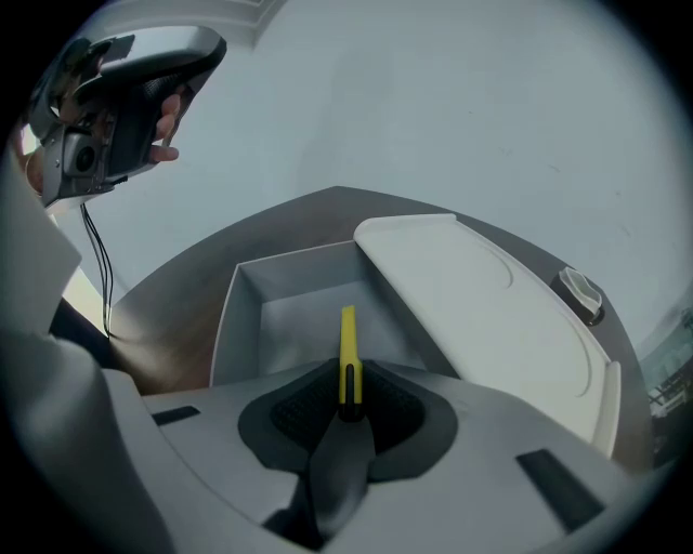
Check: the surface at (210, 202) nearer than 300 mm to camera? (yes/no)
No.

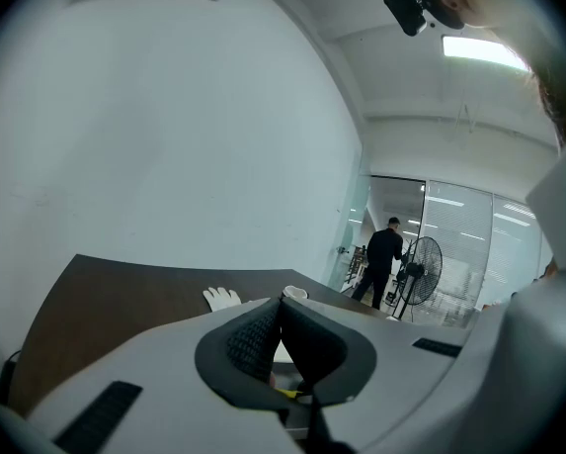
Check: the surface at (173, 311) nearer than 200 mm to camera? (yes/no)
No.

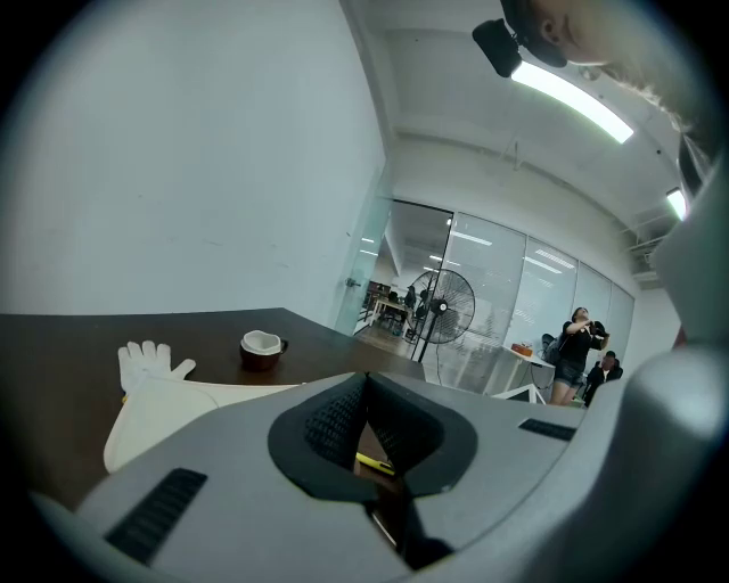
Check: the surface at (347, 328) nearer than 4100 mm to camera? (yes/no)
Yes.

